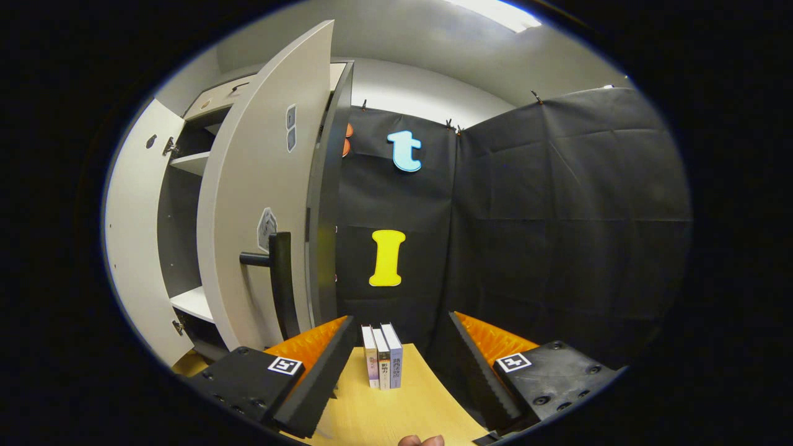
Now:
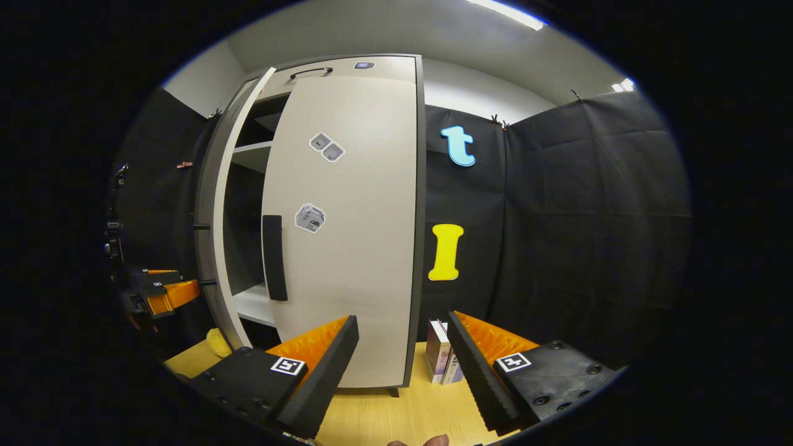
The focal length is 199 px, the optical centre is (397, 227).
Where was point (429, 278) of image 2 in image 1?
[370, 284]
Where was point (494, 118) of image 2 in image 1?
[448, 122]
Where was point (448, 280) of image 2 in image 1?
[390, 286]
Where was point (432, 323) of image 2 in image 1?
[363, 329]
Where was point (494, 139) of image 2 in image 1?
[445, 144]
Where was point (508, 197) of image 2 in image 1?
[455, 202]
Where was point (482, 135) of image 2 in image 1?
[433, 140]
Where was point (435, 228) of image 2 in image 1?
[375, 234]
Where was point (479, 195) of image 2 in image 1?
[424, 200]
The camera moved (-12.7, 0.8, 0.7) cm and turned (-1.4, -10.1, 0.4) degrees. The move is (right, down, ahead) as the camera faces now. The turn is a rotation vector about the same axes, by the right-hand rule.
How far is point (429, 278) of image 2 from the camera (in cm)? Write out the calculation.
Same point in image 1: (370, 284)
Lens distortion: too large to triangulate
Estimated depth ≈ 99.7 cm
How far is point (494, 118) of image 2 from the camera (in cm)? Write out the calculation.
Same point in image 1: (448, 122)
Lens distortion: too large to triangulate
Estimated depth ≈ 112.1 cm
